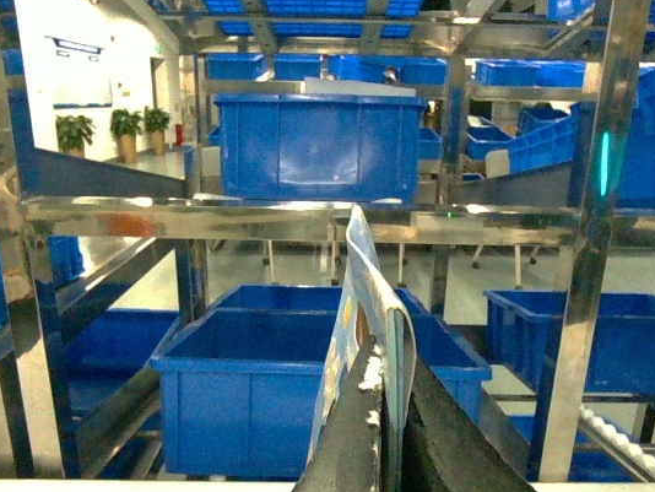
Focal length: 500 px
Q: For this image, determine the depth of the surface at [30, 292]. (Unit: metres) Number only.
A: 0.571
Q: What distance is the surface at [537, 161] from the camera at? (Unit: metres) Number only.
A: 1.038
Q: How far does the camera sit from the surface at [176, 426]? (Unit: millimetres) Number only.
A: 692
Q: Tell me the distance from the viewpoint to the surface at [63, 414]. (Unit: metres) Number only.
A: 0.633
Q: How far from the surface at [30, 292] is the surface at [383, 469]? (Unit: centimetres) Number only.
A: 60.6
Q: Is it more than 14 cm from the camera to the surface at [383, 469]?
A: no
